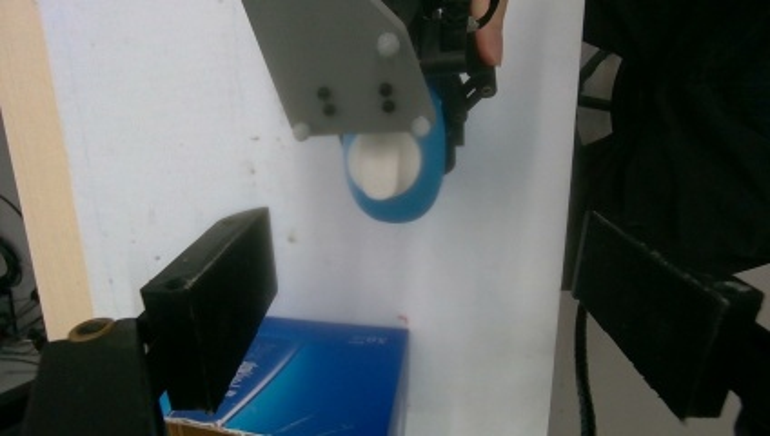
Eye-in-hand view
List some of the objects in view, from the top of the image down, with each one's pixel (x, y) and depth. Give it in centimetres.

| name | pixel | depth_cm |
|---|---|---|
| black office chair | [692, 335] | 8.1 |
| blue cardboard box | [306, 378] | 31.1 |

